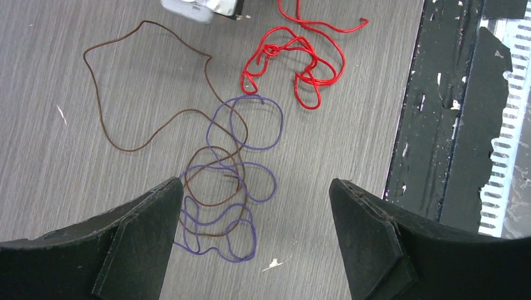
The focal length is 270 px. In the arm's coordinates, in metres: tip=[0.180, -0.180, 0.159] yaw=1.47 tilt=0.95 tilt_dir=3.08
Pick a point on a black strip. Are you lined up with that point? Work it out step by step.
Black strip: at (451, 124)
Spot straight below the gripper: (269, 177)
Gap right in the image ≈ 0.200 m
Gap up in the image ≈ 0.056 m
Image right, in the arm's axes = (cos(yaw), sin(yaw)) = (cos(1.47), sin(1.47)) = (0.101, 0.995)
Image up, in the arm's axes = (-sin(yaw), cos(yaw)) = (-0.995, 0.101)
Move = gap right × image right + gap up × image up = 0.200 × (0.101, 0.995) + 0.056 × (-0.995, 0.101) = (-0.036, 0.205) m
Target = tip + move = (0.180, -0.180) + (-0.036, 0.205) = (0.144, 0.025) m
Distance to move = √((-0.036)² + 0.205²) = 0.208 m
Lined up (within 0.02 m)? 0.208 ≥ 0.02, so no
